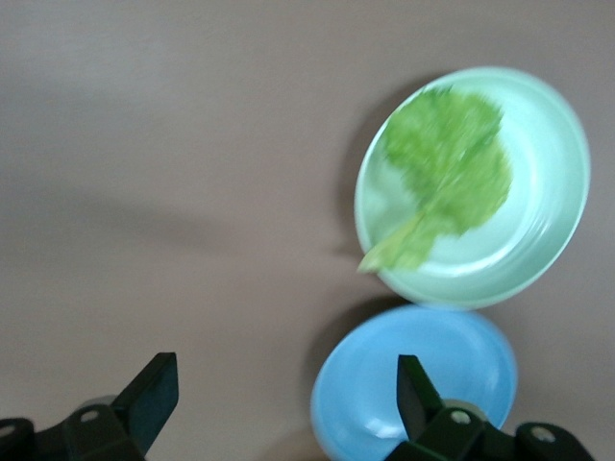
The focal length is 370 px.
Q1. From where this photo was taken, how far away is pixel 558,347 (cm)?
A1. 38.3 centimeters from the camera.

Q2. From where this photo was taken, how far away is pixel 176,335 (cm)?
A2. 34.7 centimeters from the camera.

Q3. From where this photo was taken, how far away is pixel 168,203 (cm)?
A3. 31.5 centimeters from the camera.

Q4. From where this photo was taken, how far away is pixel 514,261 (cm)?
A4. 34.0 centimeters from the camera.

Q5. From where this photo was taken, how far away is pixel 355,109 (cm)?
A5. 30.9 centimeters from the camera.

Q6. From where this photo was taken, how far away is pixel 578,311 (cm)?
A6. 37.4 centimeters from the camera.

